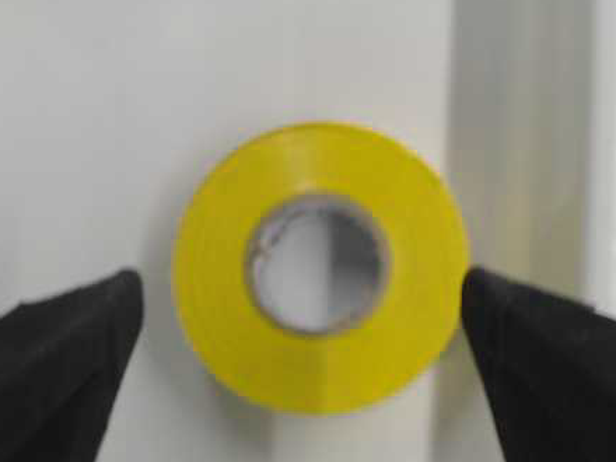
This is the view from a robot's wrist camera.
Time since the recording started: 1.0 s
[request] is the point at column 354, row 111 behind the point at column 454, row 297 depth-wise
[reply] yes
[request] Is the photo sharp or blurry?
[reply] The photo is blurry, with soft edges throughout.
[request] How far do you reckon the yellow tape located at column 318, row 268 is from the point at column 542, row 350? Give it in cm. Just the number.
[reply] 12
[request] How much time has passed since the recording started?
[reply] 1.0 s has passed since the recording started.
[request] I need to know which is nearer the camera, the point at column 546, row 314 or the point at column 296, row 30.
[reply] point at column 546, row 314
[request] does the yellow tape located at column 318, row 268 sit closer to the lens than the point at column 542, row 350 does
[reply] no
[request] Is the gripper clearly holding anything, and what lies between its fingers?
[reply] It isn't clearly holding anything, but a yellow ring-shaped roll lies between its fingers.
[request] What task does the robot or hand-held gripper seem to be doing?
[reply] It seems to be picking up or putting down a roll of tape.
